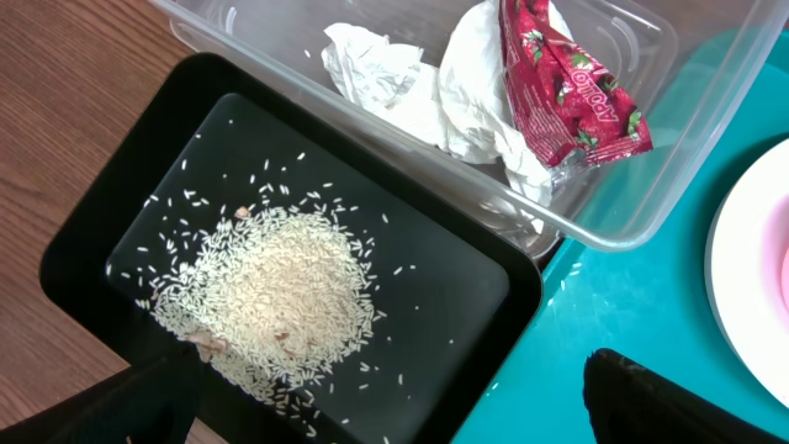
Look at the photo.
### How far is the black tray near (472,285) from my fingertips?
177 mm.

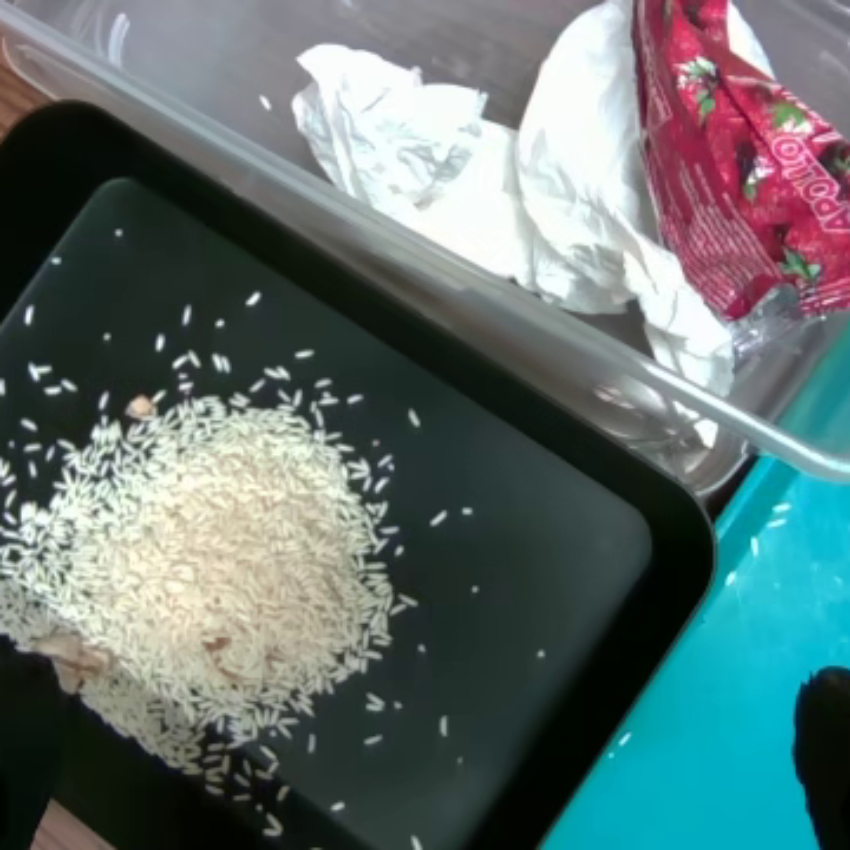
### How far is the red snack wrapper near (780,213) from my fingertips?
175 mm.

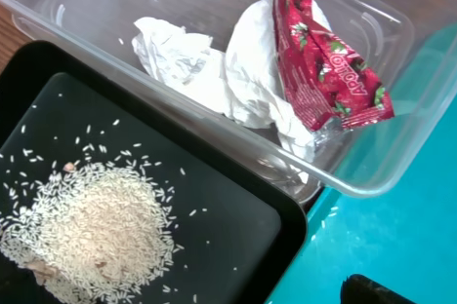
### How far is the red snack wrapper near (334,88) from my fingertips?
174 mm.

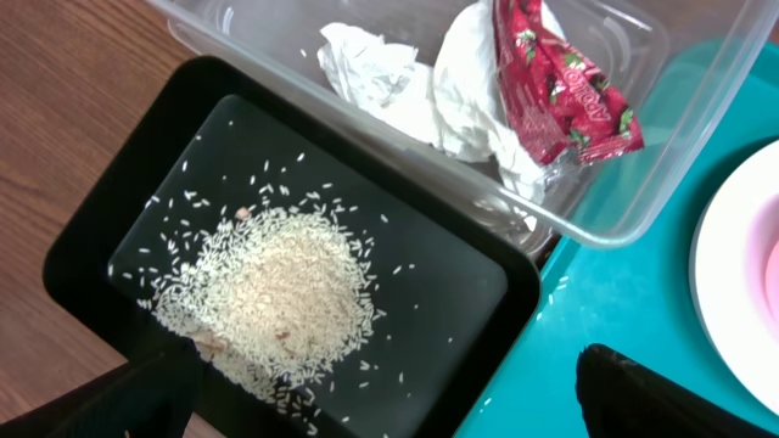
### How far is the red wrapper near (569,111) from my fingertips?
175 mm.

